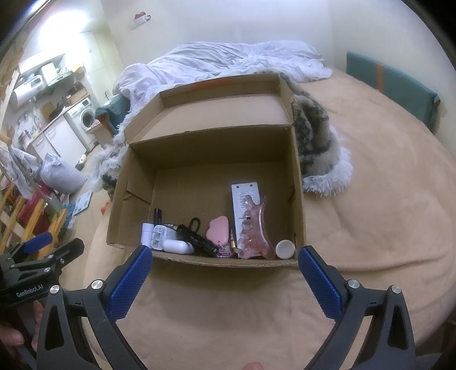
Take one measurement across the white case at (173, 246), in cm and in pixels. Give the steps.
True span ~ 5.0 cm
Opposite edges: (162, 245), (194, 249)
Span in the image = sqrt((194 - 162)**2 + (249 - 245)**2) = 32 px
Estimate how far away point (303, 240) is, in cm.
17.7
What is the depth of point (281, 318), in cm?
19.2
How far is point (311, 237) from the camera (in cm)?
26.1
